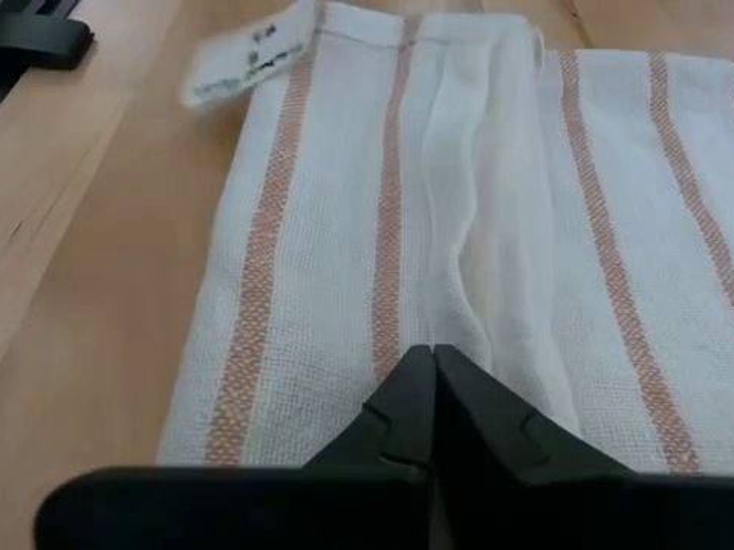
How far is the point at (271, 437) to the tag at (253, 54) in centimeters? 14.1 centimetres
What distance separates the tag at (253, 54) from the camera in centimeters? 18.3 centimetres
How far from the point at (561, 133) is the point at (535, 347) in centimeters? 8.7 centimetres
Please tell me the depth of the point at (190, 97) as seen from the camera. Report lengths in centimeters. 18.4 centimetres
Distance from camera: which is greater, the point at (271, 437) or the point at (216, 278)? the point at (216, 278)
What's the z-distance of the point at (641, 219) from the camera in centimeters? 14.7 centimetres
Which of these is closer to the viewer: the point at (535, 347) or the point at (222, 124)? the point at (535, 347)
